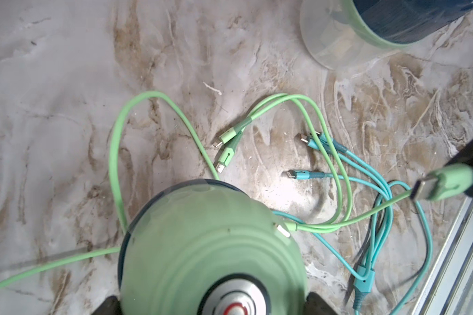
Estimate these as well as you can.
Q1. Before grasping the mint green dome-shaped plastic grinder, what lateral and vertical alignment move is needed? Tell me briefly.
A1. Jog 0.000 meters to the right and 0.026 meters up.

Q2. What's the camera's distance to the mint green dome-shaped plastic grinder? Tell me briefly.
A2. The depth is 0.076 meters.

